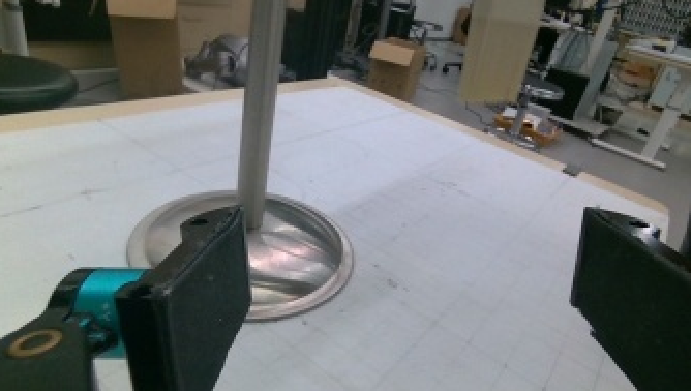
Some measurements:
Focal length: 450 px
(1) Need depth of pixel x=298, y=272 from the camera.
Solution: 29.5 centimeters
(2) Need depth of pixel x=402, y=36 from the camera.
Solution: 401.5 centimeters
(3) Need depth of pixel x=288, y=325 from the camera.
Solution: 25.8 centimeters
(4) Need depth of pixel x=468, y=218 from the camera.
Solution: 41.5 centimeters
